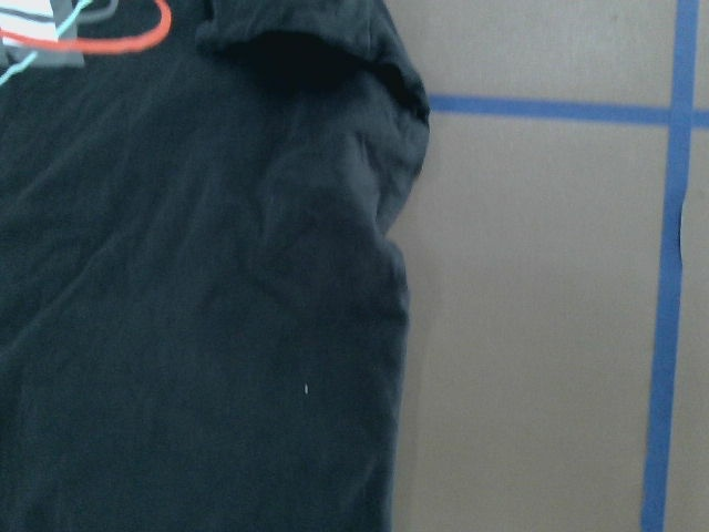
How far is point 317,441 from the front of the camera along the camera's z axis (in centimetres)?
24.7

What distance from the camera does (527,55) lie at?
261 mm

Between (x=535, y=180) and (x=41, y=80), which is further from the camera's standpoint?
(x=41, y=80)

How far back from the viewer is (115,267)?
27.3 centimetres

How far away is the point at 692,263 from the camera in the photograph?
0.23 meters

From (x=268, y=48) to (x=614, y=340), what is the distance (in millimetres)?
223

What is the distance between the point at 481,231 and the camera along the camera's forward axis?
251 millimetres

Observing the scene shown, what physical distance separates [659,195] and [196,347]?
237 mm

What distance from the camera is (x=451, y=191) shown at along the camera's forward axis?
257 mm

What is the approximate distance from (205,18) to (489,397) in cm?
25.0

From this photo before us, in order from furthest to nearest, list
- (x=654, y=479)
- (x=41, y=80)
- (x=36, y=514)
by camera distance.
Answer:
(x=41, y=80) > (x=36, y=514) > (x=654, y=479)

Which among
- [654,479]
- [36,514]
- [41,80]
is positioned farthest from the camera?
[41,80]

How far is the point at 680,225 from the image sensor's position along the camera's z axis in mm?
238

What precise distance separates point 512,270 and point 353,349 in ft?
0.28

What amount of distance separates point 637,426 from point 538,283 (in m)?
0.08

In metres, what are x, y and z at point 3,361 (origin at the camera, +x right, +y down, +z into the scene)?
(-0.190, 0.053, 0.275)

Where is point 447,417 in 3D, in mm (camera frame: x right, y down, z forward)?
(43, 72, 241)

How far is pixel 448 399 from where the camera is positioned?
242mm

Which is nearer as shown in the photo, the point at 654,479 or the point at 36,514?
the point at 654,479

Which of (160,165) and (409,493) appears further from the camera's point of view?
(160,165)

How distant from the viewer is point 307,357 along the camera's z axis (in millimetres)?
254

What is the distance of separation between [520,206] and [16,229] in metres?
0.27

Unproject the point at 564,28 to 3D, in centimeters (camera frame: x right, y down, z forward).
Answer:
(10.6, -12.0, 26.1)
